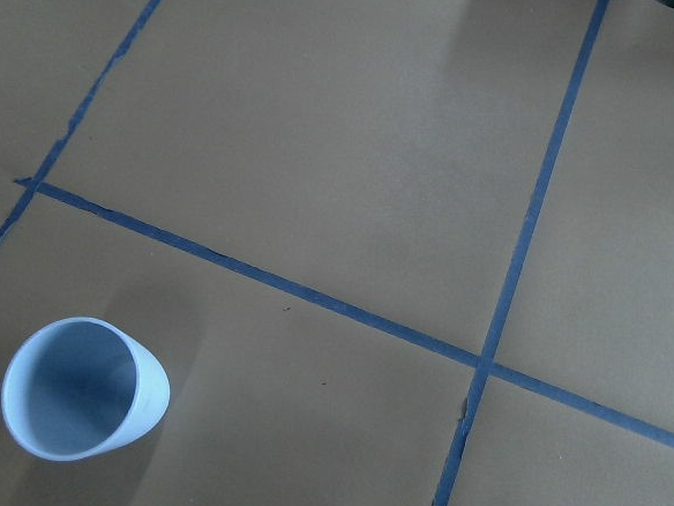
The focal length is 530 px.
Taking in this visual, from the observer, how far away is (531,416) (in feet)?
1.31

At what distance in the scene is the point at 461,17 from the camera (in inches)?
20.07

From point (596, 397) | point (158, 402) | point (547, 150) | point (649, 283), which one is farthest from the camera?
point (547, 150)

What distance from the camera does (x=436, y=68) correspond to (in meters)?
0.49

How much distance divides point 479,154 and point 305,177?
0.503 feet

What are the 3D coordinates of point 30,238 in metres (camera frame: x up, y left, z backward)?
(0.012, 0.250, -0.436)

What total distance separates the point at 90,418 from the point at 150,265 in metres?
0.12

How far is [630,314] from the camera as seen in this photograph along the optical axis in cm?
42.3

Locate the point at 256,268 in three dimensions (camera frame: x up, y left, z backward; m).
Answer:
(-0.013, 0.065, -0.430)

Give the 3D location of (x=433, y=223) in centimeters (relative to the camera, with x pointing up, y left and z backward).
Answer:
(2.5, -8.0, -44.5)

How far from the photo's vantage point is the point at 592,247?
1.445 ft

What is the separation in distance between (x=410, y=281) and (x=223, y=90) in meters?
0.24

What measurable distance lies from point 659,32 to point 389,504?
49.1 cm

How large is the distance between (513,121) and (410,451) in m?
0.29

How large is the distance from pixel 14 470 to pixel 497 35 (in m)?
0.54

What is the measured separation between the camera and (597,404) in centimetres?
40.2

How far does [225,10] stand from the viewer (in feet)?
1.67

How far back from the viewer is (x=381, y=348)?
1.352 ft

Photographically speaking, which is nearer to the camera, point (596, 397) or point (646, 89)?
point (596, 397)

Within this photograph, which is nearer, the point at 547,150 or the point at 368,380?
the point at 368,380

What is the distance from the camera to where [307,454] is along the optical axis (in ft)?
1.27

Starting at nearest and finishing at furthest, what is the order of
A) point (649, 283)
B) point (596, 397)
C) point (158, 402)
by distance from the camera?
point (158, 402) → point (596, 397) → point (649, 283)

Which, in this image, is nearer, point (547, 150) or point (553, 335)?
point (553, 335)
